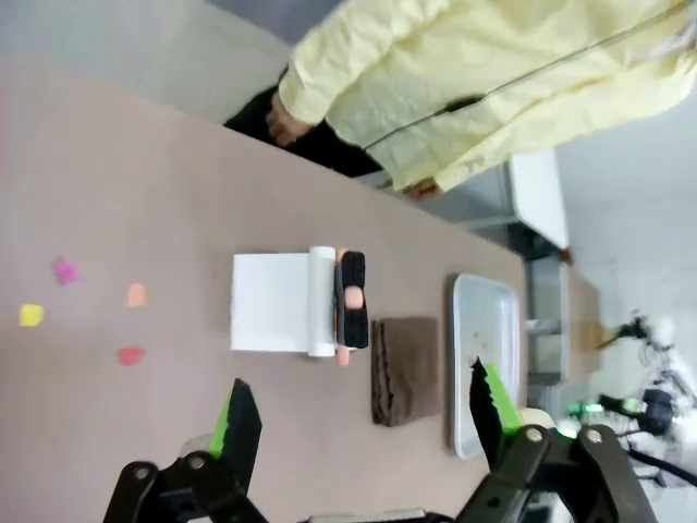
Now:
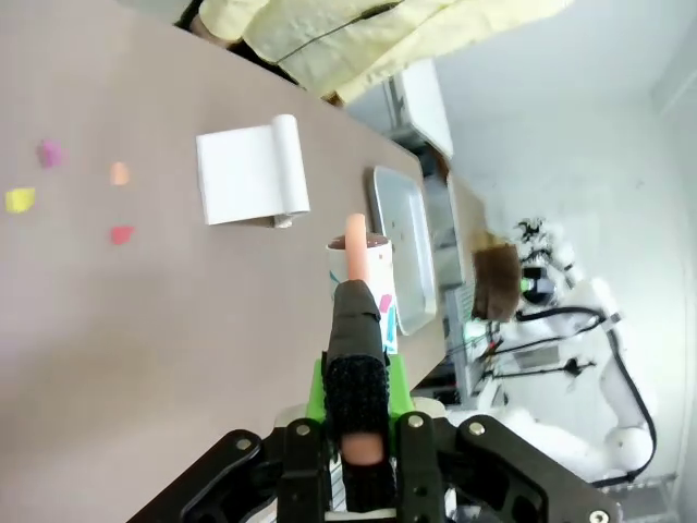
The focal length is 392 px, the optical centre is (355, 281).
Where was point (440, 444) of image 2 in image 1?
on the gripper
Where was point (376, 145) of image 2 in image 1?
[465, 245]
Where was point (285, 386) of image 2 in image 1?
[297, 509]
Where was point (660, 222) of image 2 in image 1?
out of view
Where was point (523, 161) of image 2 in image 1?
[642, 249]
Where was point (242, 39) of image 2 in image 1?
[323, 120]
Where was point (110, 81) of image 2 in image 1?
[136, 193]
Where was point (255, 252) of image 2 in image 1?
[286, 377]
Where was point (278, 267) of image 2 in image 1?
[312, 392]
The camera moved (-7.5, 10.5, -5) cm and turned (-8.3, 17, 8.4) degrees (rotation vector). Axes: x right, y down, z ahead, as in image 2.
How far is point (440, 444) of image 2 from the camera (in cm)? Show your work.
In image 1: it moves with the camera, so can't triangulate
Estimated depth ≈ 10.7 cm
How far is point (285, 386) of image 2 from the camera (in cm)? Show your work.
In image 1: (297, 509)
Lens distortion: too large to triangulate
Estimated depth ≈ 48.6 cm
